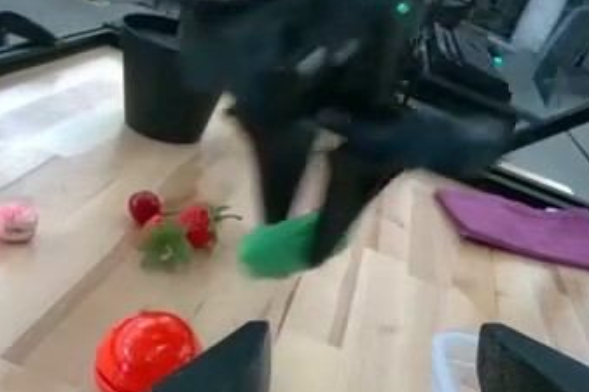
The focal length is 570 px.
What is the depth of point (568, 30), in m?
3.654
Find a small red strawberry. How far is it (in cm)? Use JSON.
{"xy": [142, 200], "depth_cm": 42.9}
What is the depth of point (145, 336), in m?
0.285
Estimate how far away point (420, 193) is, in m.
0.691
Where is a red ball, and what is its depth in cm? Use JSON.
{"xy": [151, 345], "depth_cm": 28.3}
